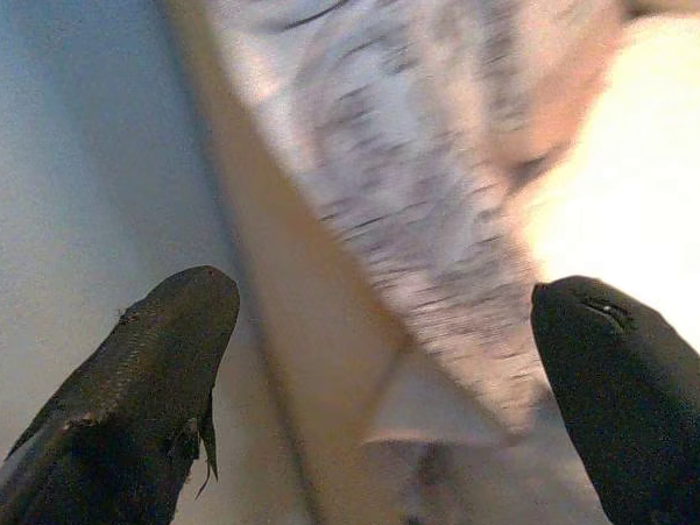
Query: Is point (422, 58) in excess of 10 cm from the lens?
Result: Yep.
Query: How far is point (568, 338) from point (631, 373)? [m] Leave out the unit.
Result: 0.017
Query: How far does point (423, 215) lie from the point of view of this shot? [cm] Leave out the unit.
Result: 26.4
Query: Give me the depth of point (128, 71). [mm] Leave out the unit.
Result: 273
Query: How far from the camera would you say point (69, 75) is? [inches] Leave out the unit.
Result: 9.8
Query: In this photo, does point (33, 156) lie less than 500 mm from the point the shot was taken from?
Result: Yep.
